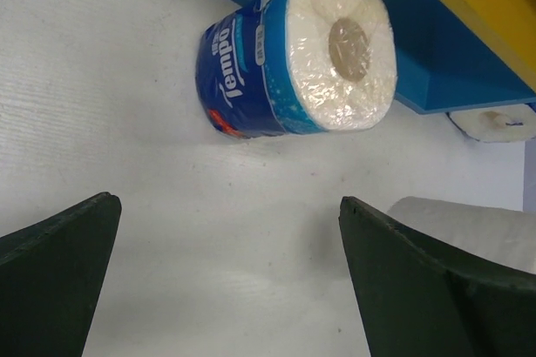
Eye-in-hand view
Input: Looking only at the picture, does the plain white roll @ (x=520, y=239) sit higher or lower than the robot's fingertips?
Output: Lower.
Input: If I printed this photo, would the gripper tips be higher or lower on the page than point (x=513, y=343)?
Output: Higher.
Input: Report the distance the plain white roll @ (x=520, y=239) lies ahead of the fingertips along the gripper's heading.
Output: 2.6 cm.
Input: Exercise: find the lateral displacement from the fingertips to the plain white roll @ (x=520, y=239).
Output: Right 17.4 cm.
